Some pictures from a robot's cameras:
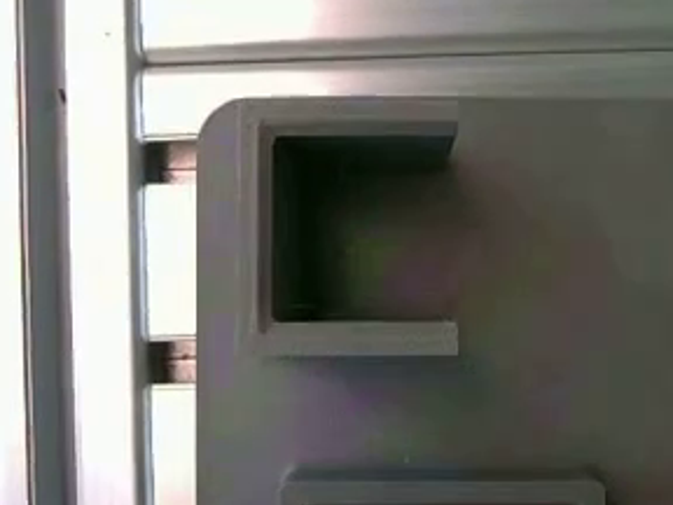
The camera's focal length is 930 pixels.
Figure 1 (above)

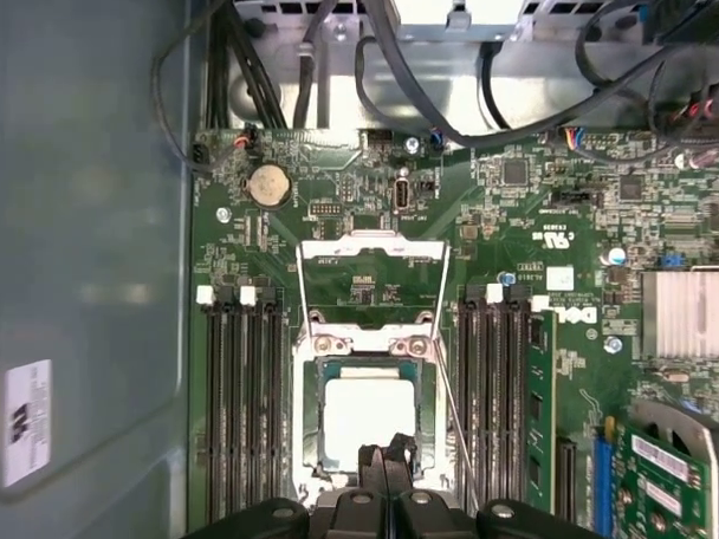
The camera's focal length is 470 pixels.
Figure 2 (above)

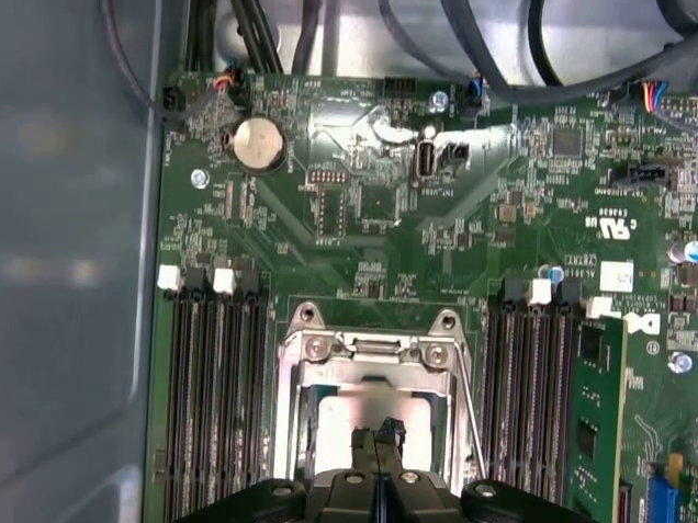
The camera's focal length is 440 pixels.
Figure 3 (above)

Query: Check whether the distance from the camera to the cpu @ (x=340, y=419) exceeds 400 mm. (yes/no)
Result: No.
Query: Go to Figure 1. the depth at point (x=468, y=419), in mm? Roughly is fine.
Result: 178
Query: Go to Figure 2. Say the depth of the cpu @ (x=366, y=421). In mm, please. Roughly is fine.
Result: 225
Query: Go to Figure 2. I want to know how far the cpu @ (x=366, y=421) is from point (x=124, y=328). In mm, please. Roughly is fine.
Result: 116
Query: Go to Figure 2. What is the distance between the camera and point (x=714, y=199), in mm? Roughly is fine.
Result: 236
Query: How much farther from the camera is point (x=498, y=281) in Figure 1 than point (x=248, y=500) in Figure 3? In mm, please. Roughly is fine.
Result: 82
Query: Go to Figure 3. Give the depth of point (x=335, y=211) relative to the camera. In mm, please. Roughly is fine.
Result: 176
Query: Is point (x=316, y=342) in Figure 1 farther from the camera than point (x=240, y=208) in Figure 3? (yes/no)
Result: No.
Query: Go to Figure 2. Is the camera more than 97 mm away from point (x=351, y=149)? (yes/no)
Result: Yes.
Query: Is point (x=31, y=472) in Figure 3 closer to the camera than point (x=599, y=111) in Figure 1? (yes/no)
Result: Yes.
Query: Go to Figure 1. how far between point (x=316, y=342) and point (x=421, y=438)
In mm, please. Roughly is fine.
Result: 47
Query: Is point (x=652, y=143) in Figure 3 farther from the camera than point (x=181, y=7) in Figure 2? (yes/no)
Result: No.
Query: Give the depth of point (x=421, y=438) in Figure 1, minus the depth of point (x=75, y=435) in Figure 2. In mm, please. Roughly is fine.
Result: 32
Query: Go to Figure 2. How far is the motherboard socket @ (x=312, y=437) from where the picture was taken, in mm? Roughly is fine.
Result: 232
